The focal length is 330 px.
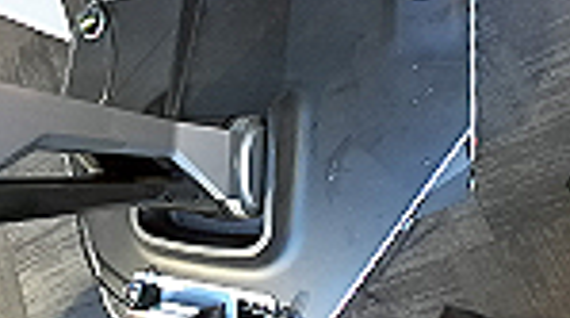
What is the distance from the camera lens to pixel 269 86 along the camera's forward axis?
0.486m

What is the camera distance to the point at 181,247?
0.439 m

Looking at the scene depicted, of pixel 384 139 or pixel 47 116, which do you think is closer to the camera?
pixel 47 116

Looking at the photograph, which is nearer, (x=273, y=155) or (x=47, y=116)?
(x=47, y=116)

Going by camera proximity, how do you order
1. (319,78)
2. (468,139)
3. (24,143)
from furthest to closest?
(319,78) > (468,139) > (24,143)

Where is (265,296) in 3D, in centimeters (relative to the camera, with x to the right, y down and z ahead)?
(-2.4, 17.0, 41.0)

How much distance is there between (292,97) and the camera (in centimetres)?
44.3

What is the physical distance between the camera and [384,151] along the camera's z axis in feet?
1.299

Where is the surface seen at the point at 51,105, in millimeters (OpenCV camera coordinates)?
(-134, -31, 187)

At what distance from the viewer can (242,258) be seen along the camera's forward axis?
0.422 metres

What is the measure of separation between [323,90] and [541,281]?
540 mm

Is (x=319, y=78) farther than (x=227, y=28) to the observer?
No

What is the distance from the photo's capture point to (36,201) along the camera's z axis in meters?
0.190

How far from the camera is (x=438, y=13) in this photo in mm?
400

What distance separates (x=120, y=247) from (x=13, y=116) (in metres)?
0.365

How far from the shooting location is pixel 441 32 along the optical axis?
39.6 centimetres

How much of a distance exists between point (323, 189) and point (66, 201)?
274 mm

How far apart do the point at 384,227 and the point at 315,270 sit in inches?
3.74

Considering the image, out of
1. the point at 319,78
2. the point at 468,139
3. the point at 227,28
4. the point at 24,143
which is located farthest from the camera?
the point at 227,28

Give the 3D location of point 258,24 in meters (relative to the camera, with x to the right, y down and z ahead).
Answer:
(-0.042, -0.210, 0.521)

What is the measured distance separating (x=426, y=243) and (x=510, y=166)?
0.211 meters

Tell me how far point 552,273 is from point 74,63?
927mm

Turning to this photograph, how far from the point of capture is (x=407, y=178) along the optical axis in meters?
0.383
